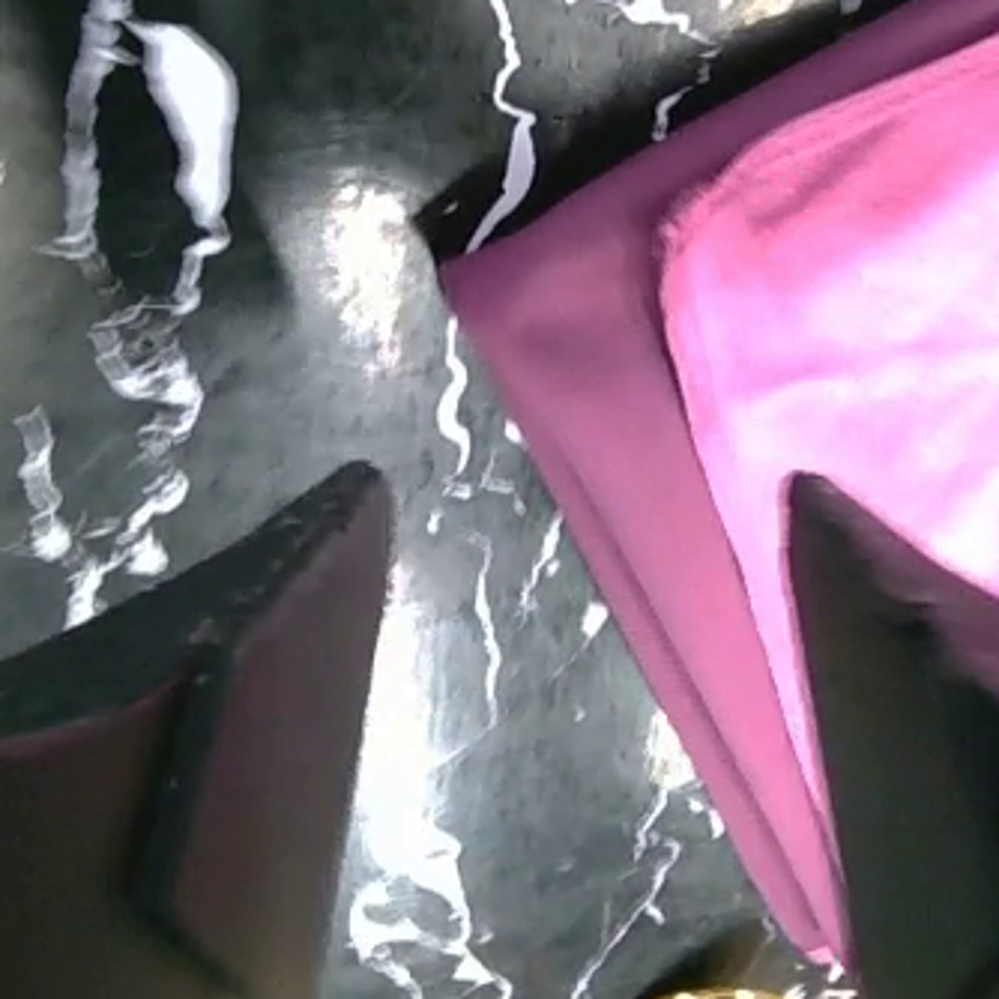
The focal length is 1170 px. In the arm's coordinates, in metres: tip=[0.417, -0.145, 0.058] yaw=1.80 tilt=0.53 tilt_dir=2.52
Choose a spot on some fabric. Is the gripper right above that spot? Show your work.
Fabric: at (557, 303)
Where the gripper would land: (511, 377)
Error right in the image ≈ 0.007 m
Error up in the image ≈ 0.011 m
Image right, in the arm's axes = (cos(yaw), sin(yaw)) = (cos(1.80), sin(1.80)) = (-0.227, 0.974)
Image up, in the arm's axes = (-sin(yaw), cos(yaw)) = (-0.974, -0.227)
Move = error right · image right + error up · image up = 0.007 · (-0.227, 0.974) + 0.011 · (-0.974, -0.227) = (-0.012, 0.004) m
Goal = tip + move = (0.417, -0.145) + (-0.012, 0.004) = (0.405, -0.141) m
Distance to move = √((-0.012)² + 0.004²) = 0.013 m
Lined up (within 0.02 m)? 0.013 < 0.02, so yes
